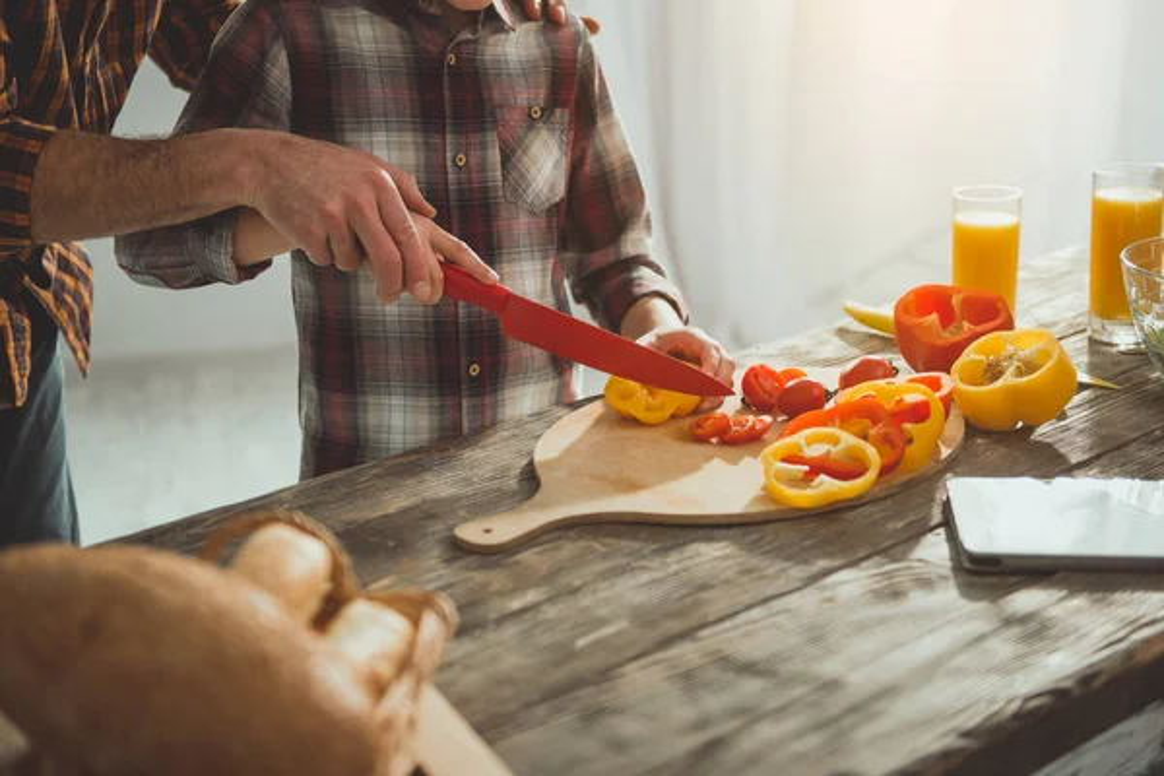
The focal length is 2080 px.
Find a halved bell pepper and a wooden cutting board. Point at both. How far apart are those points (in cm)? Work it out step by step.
Halved bell pepper: at (1013, 379), depth ≈ 147.5 cm
Wooden cutting board: at (656, 480), depth ≈ 140.9 cm
Difference in the image plane ≈ 26.5 cm
Depth difference = 147.5 - 140.9 = 6.6 cm
Total distance = √(difference in the image plane² + depth difference²) = √(26.5² + 6.6²) = 27.3 cm
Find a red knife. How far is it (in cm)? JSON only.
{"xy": [579, 338], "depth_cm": 145.2}
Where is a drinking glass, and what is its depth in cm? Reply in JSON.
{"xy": [988, 239], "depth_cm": 171.3}
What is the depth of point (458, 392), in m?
1.690
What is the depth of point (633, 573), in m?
1.300
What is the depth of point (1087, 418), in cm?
150.9
